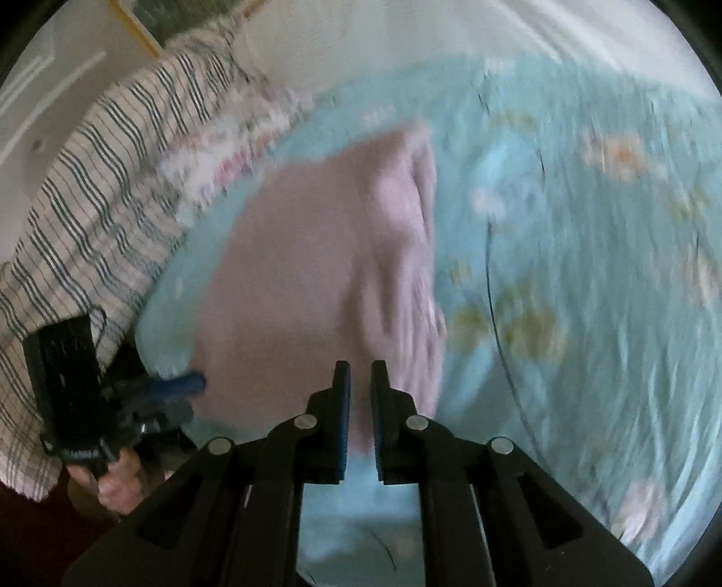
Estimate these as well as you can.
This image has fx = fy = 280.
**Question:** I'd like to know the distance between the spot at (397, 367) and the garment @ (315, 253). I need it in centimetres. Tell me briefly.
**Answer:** Just about 10.3 centimetres.

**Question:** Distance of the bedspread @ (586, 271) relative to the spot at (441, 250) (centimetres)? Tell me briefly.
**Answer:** ~11.1 centimetres

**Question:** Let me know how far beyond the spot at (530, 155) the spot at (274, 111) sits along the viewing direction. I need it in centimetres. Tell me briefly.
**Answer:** 34.3 centimetres, approximately.

